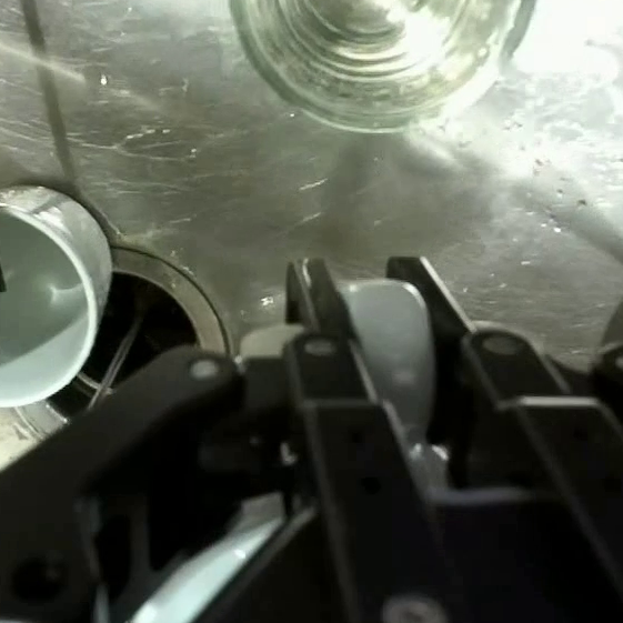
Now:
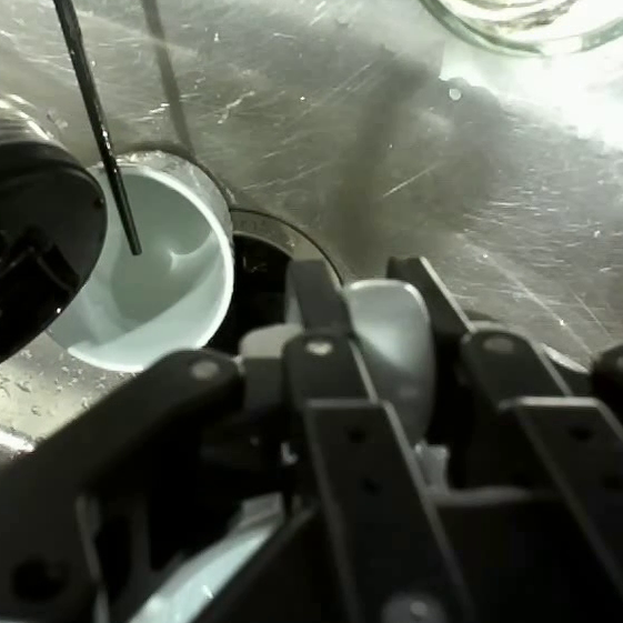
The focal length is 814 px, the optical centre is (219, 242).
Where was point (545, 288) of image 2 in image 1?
hidden
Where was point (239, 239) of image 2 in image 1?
[122, 276]
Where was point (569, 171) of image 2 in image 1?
[438, 230]
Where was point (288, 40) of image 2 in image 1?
[173, 87]
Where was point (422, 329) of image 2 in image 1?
on the gripper
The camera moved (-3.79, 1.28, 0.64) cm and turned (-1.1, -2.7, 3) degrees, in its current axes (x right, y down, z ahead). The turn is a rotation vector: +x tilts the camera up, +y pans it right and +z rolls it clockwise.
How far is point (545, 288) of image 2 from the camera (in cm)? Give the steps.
In image 1: hidden, so can't triangulate
Depth by eye ~ 37.8 cm
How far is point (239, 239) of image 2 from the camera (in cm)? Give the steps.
In image 1: (122, 276)
Lens distortion: small
Without the rotation = (122, 276) rotated by (1.1, 2.7, -3) degrees = (162, 264)
Disparity in x = 162 - 239 = -77 px
Pixels from centre = 162 - 219 = -57 px
Depth = (focal length * move right - pixels from centre * move ahead) / disparity = (814 * (-3.79) - (-57) * 0.64) / (-77) = (-3085.06 - (-36.48)) / (-77) = -3048.58 / (-77) = 39.6 cm
